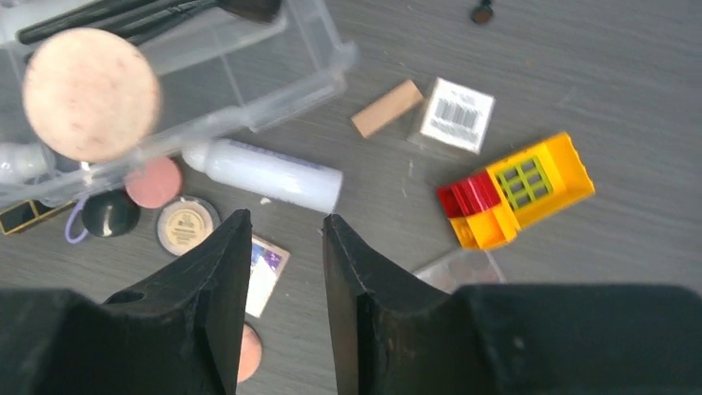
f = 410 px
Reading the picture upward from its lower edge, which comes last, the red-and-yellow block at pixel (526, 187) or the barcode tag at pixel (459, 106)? the barcode tag
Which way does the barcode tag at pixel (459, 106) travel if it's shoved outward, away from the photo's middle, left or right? right
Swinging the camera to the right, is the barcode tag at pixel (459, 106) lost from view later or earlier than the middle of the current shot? later
